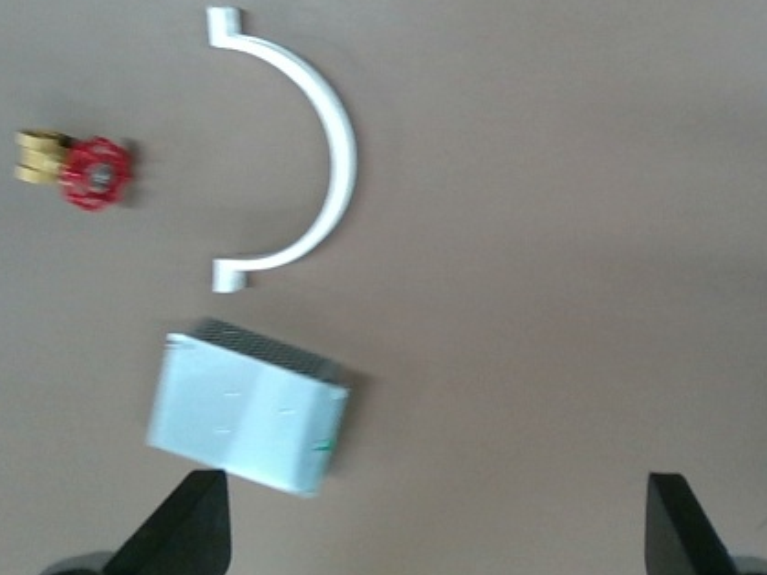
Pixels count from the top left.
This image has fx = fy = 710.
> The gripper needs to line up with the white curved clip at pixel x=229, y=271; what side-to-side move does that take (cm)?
left by 17.0 cm
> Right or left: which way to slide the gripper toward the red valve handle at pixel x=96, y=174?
left
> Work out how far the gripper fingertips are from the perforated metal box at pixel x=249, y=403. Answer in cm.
39.2 cm
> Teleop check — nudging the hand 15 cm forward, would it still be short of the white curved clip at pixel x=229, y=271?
yes
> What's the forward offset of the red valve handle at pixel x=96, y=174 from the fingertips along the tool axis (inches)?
12.8 in
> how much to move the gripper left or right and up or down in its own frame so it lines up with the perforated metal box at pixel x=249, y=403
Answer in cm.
left by 16.0 cm, then down by 8.7 cm
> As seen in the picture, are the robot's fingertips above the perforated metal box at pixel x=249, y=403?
no
